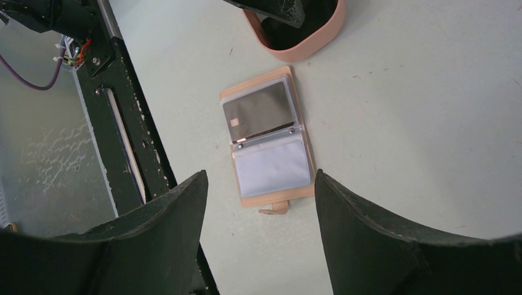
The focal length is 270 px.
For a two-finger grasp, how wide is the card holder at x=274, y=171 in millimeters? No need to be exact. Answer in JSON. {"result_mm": 100}
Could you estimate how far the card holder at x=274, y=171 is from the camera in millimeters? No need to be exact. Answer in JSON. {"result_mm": 315}
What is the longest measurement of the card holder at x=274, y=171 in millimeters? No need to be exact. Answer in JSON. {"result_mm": 173}
